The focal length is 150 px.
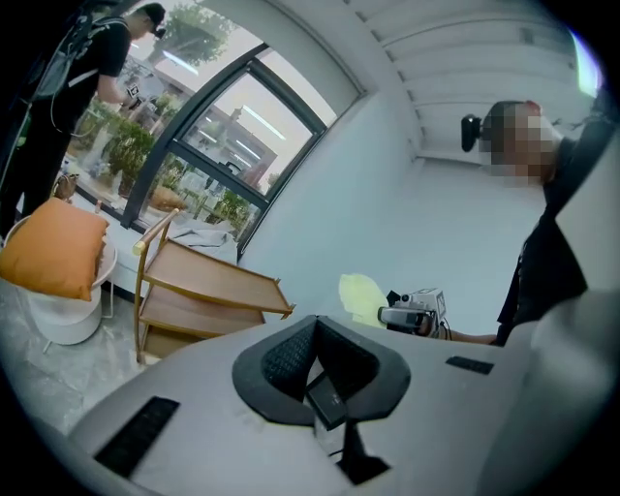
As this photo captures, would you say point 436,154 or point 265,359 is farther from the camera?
point 436,154

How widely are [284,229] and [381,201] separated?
42.43 inches

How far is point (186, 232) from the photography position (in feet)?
2.77

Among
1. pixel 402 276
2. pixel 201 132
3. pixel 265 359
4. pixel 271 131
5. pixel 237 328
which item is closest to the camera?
pixel 265 359

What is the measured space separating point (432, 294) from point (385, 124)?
1576 mm

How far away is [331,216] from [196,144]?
3.784ft

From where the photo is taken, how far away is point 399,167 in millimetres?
1388

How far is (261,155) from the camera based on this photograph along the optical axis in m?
0.99

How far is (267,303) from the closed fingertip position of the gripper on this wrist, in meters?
0.65

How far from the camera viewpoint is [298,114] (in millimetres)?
954

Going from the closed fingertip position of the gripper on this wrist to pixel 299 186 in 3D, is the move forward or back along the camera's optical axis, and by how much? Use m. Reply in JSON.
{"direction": "forward", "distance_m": 0.864}

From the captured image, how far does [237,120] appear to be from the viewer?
31.27 inches

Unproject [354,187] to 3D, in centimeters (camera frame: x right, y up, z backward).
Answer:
(35.8, 50.1, -117.2)

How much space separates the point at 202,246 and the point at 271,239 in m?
0.47

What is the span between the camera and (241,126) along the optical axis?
0.83 m

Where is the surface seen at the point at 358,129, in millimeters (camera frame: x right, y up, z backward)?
(379, 947, -968)

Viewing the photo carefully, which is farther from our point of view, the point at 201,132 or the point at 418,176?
the point at 418,176

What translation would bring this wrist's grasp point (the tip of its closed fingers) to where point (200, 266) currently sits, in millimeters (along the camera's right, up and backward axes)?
(-502, -39, -440)

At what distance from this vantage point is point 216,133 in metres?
0.77

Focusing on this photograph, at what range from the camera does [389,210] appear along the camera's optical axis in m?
1.50

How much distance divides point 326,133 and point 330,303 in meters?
1.65

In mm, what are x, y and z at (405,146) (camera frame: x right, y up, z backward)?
(1074, 1146, -1322)

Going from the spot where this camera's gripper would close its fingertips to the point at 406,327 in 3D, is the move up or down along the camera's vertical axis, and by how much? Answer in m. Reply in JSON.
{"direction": "down", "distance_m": 0.096}

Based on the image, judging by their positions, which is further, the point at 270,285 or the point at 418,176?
the point at 418,176

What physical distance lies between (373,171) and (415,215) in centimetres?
61.9

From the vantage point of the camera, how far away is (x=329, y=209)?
1.14m

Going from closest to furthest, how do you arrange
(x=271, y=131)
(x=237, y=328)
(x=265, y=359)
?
(x=265, y=359) → (x=237, y=328) → (x=271, y=131)
